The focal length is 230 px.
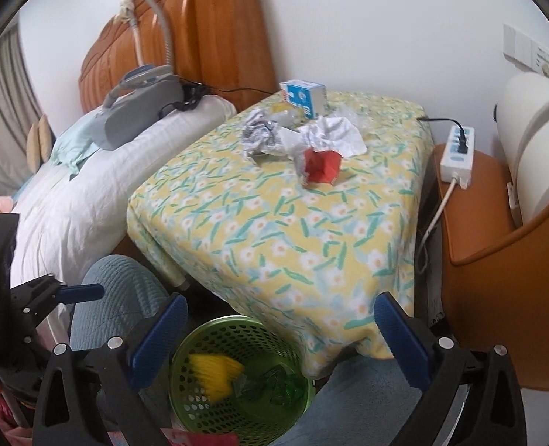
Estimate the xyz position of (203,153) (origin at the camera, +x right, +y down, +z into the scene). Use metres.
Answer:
(-0.127, -0.126, 0.384)

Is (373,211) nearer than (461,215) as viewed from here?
Yes

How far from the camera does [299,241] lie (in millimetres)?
214

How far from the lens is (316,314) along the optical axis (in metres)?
0.18

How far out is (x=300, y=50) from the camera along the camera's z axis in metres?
0.50

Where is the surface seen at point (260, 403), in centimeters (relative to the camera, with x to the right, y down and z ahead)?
(-4.1, 46.7, 45.6)

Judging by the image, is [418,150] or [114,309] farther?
[418,150]

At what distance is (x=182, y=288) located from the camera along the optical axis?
0.41 metres

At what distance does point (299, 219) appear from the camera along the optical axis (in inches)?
9.15

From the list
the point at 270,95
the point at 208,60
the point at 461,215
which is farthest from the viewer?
the point at 270,95

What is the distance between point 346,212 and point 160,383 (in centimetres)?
40.4

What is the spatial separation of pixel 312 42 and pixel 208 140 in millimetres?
400

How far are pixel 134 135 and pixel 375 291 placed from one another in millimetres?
566

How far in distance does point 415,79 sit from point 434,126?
130mm

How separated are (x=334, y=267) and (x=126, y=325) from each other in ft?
0.97

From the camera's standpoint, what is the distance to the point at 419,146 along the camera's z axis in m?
0.30

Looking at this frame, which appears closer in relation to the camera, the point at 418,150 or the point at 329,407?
the point at 329,407

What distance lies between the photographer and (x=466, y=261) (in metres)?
0.17

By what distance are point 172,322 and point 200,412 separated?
1.376 ft

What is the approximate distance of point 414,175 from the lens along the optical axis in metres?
0.26

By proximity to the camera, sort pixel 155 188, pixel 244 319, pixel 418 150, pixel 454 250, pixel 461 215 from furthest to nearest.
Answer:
pixel 244 319, pixel 155 188, pixel 418 150, pixel 461 215, pixel 454 250

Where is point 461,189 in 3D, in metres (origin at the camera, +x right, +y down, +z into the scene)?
(0.299, -0.057, 0.273)

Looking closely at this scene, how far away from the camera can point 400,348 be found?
7.2 centimetres
